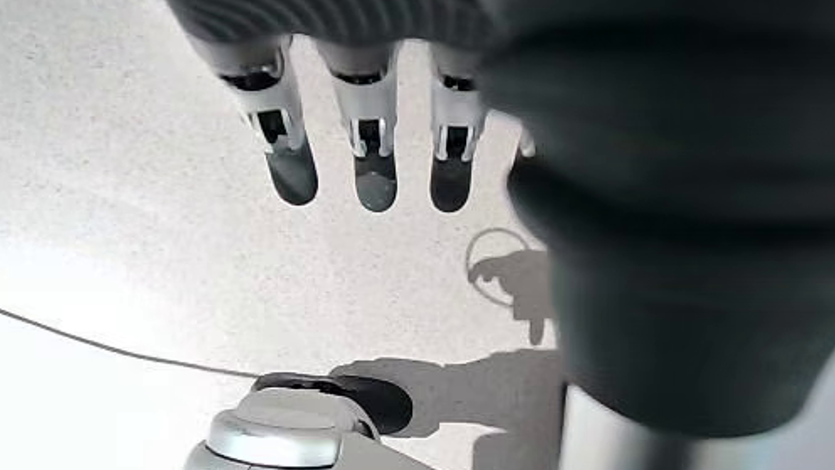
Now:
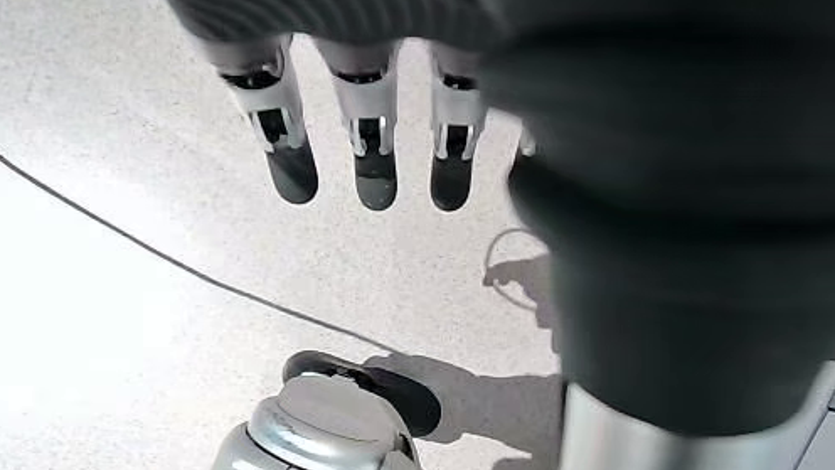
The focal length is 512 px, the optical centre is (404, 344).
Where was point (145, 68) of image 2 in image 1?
[50, 134]
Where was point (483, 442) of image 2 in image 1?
[462, 427]
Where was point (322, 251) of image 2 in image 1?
[263, 275]
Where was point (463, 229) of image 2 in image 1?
[395, 227]
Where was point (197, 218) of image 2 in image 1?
[132, 268]
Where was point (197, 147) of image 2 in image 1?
[118, 200]
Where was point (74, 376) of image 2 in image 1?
[41, 449]
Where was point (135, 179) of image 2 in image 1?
[62, 244]
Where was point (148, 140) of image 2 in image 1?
[67, 203]
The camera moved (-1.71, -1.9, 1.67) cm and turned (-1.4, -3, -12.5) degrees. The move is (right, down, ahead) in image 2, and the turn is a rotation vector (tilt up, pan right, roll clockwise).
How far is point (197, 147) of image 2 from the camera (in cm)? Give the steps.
In image 1: (118, 200)
Lens distortion: small
Without the rotation = (118, 200) rotated by (1.4, 3, 12.5) degrees = (188, 136)
Disparity in y = 136 - 147 = -11 px
Pixels from centre = 136 - 344 = -208 px
Depth = (focal length · move down - pixels from centre · move ahead) / disparity = (512 · (-1.9) - (-208) · 1.67) / (-11) = (-972.8 - (-347.36)) / (-11) = -625.44 / (-11) = 56.9 cm
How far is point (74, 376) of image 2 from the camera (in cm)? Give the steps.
In image 1: (41, 449)
Lens distortion: small
Without the rotation = (41, 449) rotated by (1.4, 3, 12.5) degrees = (69, 358)
Disparity in y = 358 - 376 = -18 px
Pixels from centre = 358 - 344 = 14 px
Depth = (focal length · move down - pixels from centre · move ahead) / disparity = (512 · (-1.9) - 14 · 1.67) / (-18) = (-972.8 - 23.38) / (-18) = -996.18 / (-18) = 55.3 cm
